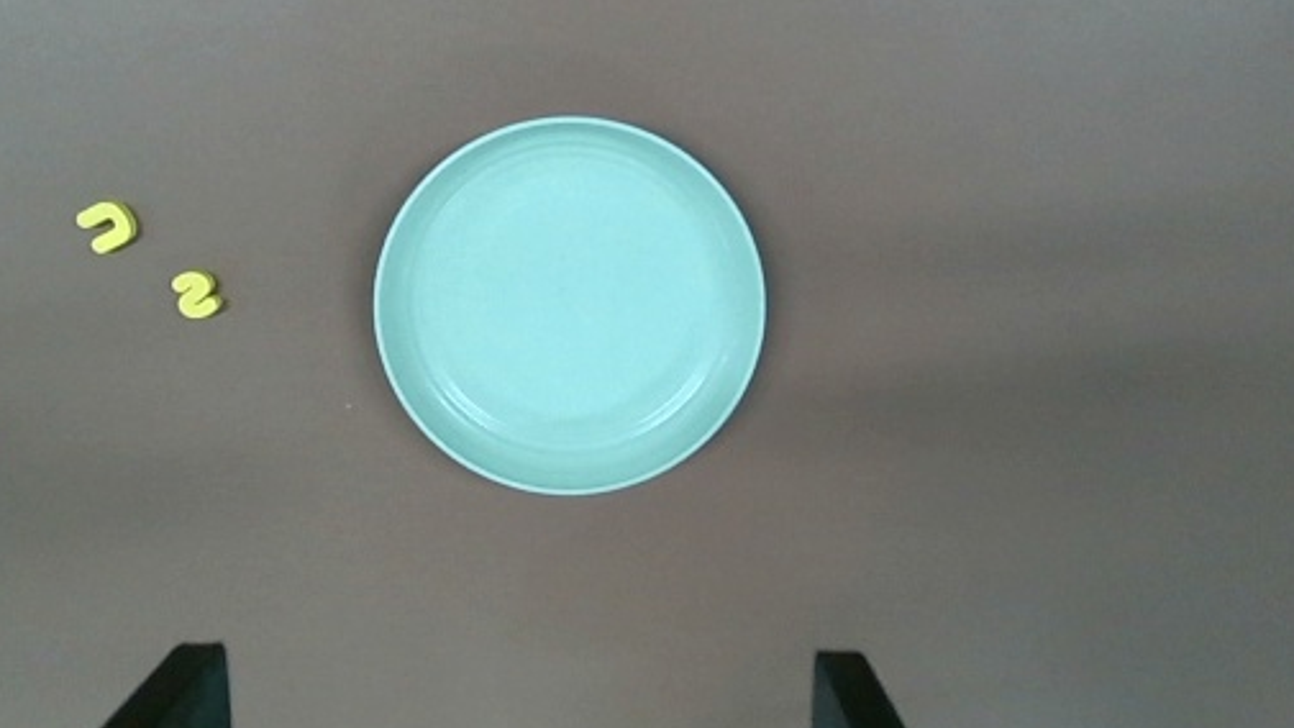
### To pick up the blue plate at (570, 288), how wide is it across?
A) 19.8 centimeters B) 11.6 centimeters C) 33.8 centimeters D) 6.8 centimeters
A) 19.8 centimeters

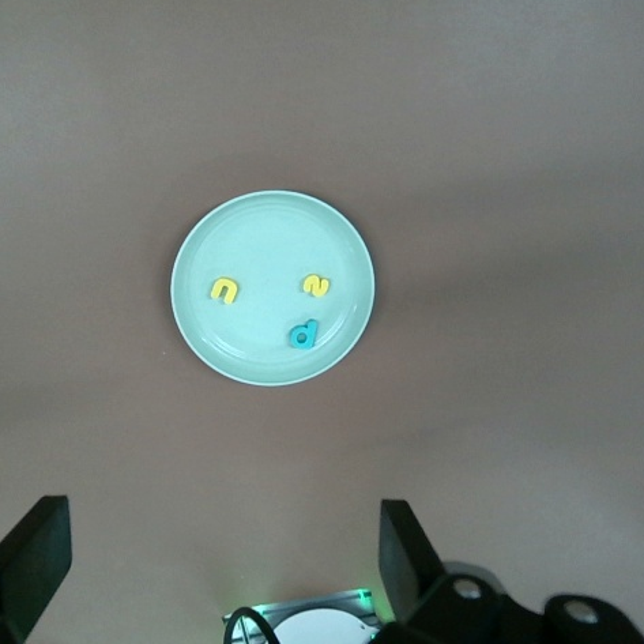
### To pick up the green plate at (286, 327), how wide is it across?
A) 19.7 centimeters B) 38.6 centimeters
A) 19.7 centimeters

